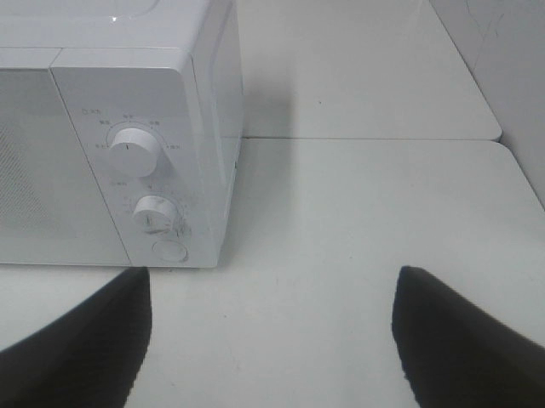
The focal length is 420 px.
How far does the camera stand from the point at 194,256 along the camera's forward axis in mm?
443

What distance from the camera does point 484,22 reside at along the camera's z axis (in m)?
0.697

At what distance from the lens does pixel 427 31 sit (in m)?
0.871

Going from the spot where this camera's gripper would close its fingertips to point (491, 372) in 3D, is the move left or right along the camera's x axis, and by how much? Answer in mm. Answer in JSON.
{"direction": "right", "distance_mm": 37}

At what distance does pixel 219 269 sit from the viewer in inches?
18.76

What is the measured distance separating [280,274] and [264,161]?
19.2cm

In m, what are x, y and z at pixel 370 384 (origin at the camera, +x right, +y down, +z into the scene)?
(0.088, 0.177, 0.385)

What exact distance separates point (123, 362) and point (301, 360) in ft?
1.084

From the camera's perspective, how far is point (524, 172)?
1.895 ft

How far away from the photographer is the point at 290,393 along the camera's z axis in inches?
15.01

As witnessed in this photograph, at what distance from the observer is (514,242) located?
1.630 ft

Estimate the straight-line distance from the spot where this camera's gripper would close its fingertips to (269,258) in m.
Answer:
0.368

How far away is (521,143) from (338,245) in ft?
1.005

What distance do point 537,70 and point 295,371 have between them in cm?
47.8

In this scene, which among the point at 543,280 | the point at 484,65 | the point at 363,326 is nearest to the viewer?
the point at 363,326

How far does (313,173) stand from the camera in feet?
1.915

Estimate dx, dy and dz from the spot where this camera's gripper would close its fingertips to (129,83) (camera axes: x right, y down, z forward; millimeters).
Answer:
(-101, -105, 182)

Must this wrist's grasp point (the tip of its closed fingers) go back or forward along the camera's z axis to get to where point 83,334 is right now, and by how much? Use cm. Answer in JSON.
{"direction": "back", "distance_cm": 3.9}

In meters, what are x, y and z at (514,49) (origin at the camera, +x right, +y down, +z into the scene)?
(0.343, -0.196, 0.607)

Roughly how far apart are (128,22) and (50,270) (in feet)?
0.967

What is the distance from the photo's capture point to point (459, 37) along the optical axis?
80.1 centimetres

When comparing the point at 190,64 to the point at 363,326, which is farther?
the point at 363,326

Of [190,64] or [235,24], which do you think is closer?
[190,64]

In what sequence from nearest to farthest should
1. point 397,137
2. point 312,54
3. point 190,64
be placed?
1. point 190,64
2. point 397,137
3. point 312,54

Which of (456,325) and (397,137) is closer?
(456,325)

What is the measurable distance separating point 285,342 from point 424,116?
428 millimetres

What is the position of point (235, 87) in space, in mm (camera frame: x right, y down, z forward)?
(-47, -130, 547)
